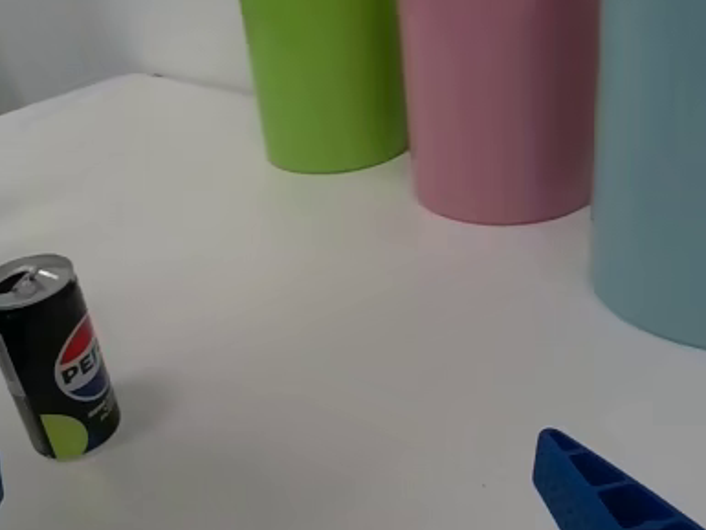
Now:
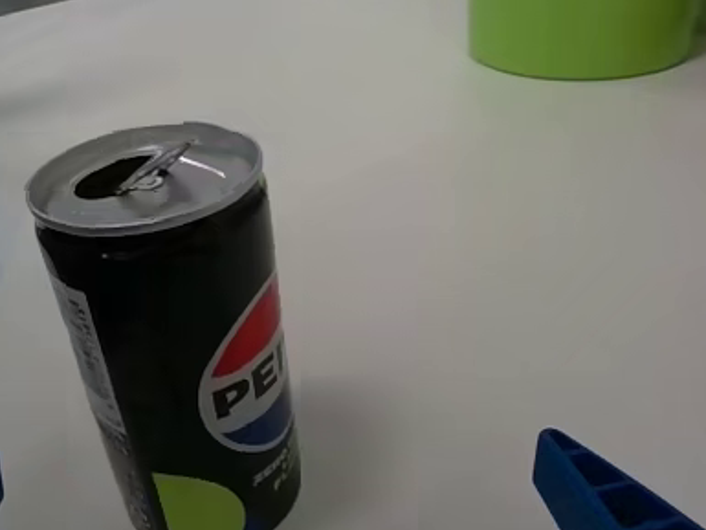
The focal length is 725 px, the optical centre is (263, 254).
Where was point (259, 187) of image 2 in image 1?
[72, 281]
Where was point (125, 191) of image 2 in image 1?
[15, 289]
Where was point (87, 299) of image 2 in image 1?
[2, 336]
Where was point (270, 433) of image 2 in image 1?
[94, 392]
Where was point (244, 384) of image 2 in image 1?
[76, 367]
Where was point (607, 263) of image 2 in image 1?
[305, 295]
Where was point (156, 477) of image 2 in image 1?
[42, 417]
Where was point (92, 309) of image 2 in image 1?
[5, 340]
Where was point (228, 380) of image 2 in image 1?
[67, 365]
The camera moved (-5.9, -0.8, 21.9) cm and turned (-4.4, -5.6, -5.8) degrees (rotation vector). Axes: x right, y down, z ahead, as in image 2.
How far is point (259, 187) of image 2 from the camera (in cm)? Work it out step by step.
Same point in image 1: (72, 281)
Lens distortion: small
With the camera's turn undone = (72, 281) rotated by (4.4, 5.6, 5.8) degrees = (147, 210)
Disparity in x = 147 - 259 = -112 px
Pixels from centre = 147 - 263 = -116 px
Depth = (focal length * move right - pixels from centre * move ahead) / disparity = (725 * (-5.9) - (-116) * 21.9) / (-112) = (-4277.5 - (-2540.4)) / (-112) = -1737.1 / (-112) = 15.5 cm
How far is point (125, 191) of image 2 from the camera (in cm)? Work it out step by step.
Same point in image 1: (15, 289)
Lens distortion: small
With the camera's turn undone = (15, 289) rotated by (4.4, 5.6, 5.8) degrees = (92, 212)
Disparity in x = 92 - 125 = -33 px
Pixels from centre = 92 - 263 = -171 px
Depth = (focal length * move right - pixels from centre * move ahead) / disparity = (725 * (-5.9) - (-171) * 21.9) / (-33) = (-4277.5 - (-3744.9)) / (-33) = -532.6 / (-33) = 16.1 cm
